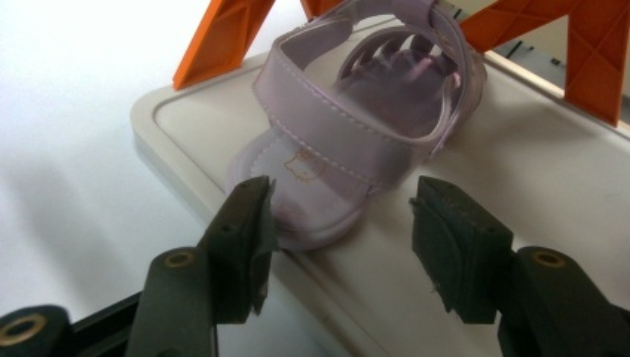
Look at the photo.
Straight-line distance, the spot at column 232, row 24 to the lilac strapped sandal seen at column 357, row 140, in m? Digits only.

0.111

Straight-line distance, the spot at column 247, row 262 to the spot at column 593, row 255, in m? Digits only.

0.169

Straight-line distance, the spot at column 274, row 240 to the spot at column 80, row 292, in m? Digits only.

0.078

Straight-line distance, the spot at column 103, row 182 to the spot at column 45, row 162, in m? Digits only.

0.026

